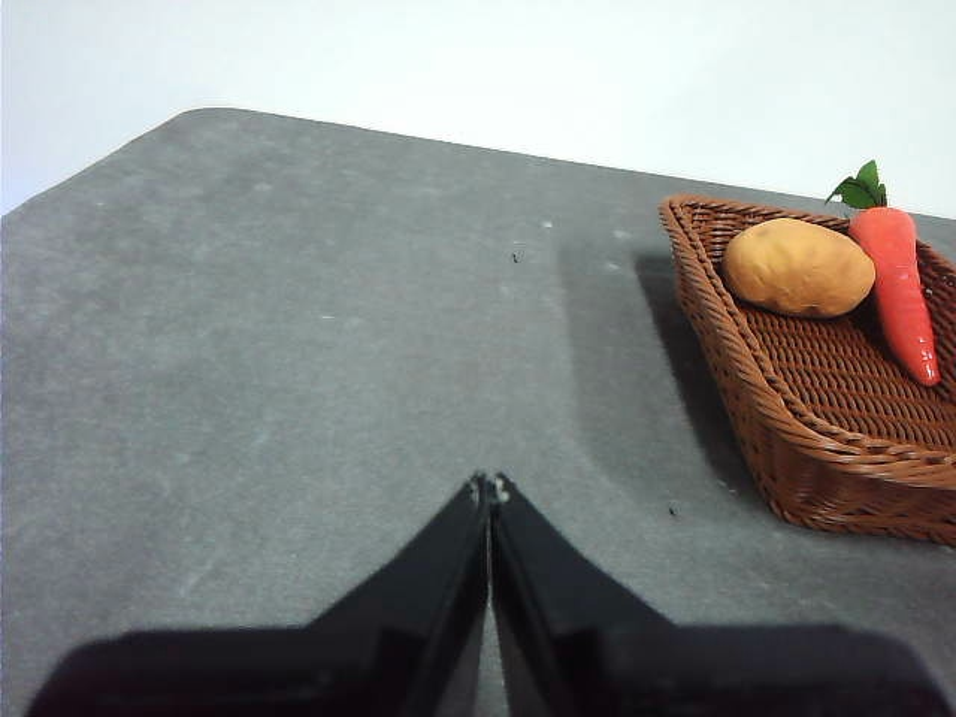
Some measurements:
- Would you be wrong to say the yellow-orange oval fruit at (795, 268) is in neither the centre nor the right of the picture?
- Yes.
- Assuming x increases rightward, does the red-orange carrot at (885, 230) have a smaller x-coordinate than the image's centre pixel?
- No.
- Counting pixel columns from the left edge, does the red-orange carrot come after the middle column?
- Yes.
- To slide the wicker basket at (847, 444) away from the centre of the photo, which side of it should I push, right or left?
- Left.
